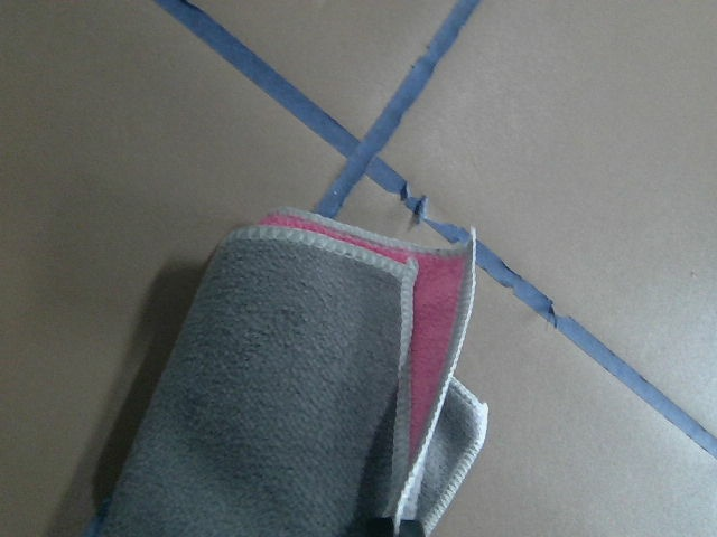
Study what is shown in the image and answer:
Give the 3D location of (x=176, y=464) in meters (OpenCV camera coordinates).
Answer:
(-0.061, 0.065, 0.175)

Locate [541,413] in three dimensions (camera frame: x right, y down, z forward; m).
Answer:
(0.094, 0.073, 0.269)

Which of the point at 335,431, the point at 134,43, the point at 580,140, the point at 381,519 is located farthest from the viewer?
the point at 580,140

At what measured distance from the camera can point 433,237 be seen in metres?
0.25

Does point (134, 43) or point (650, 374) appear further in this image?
point (650, 374)

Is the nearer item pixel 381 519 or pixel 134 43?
pixel 381 519

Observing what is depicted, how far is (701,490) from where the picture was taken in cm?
31.1

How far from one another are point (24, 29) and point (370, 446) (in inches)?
7.65

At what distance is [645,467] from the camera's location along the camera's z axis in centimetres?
29.5

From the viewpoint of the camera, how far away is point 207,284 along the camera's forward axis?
197 millimetres

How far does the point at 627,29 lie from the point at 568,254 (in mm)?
136

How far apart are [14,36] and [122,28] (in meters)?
0.04

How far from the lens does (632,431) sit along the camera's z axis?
29.1cm

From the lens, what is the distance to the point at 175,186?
0.20 meters

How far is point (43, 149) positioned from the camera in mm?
188

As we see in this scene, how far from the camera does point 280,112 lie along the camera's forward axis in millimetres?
221

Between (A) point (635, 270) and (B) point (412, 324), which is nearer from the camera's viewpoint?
(B) point (412, 324)

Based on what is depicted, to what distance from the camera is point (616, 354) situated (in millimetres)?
287

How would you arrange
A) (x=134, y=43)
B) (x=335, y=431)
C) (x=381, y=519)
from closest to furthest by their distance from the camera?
(x=381, y=519), (x=335, y=431), (x=134, y=43)

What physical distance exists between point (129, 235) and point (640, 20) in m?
0.30

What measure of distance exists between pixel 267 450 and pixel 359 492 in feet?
0.11

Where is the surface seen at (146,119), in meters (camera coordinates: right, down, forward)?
(-0.082, -0.059, 0.201)

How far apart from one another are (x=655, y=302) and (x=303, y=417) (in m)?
0.23
